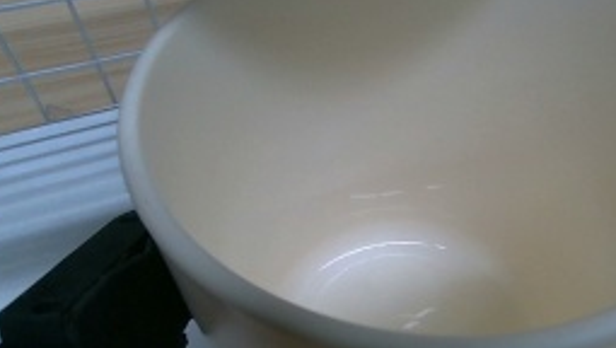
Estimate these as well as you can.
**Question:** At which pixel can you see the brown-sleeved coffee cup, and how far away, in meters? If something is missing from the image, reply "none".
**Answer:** none

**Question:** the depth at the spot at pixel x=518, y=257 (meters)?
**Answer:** About 0.124 m.

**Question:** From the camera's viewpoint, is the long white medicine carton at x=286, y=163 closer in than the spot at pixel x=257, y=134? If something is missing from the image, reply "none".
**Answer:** none

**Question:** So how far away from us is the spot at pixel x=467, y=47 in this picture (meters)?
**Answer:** About 0.104 m.

